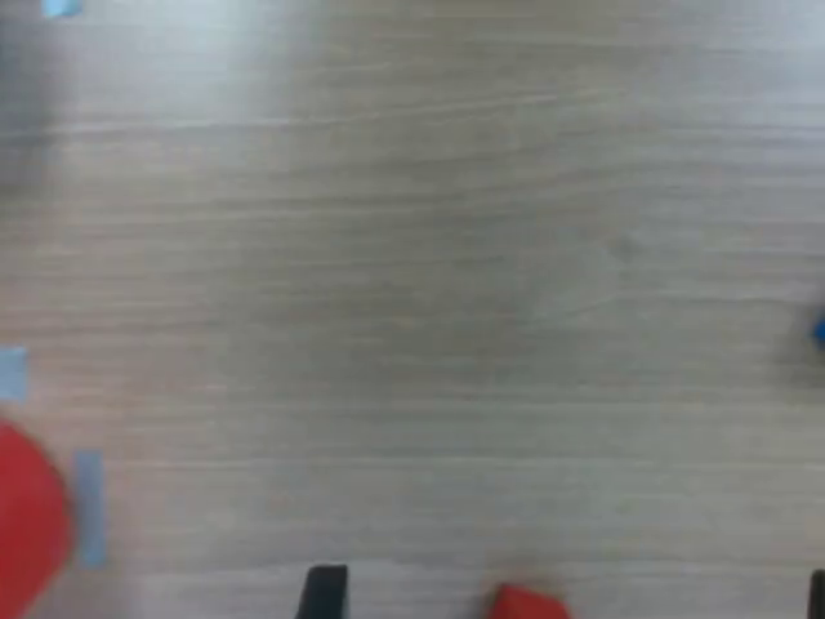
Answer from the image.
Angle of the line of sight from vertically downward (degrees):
10
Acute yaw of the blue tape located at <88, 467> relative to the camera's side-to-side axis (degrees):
88
